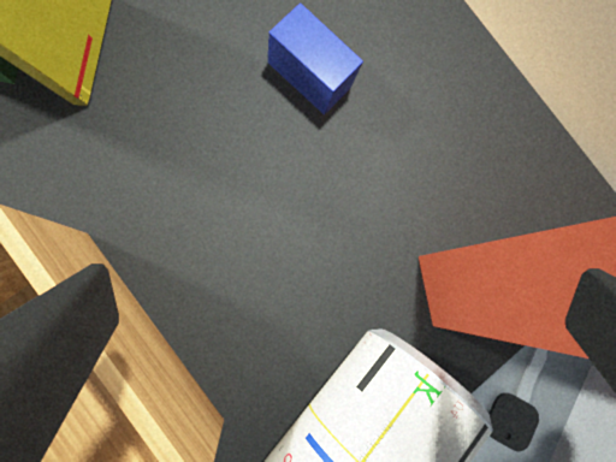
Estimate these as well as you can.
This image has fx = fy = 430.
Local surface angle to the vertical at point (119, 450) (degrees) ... 90
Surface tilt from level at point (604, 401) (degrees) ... 90
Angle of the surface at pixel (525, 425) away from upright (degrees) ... 90
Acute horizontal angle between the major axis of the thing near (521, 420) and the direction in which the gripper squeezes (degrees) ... 62
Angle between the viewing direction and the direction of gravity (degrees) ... 10
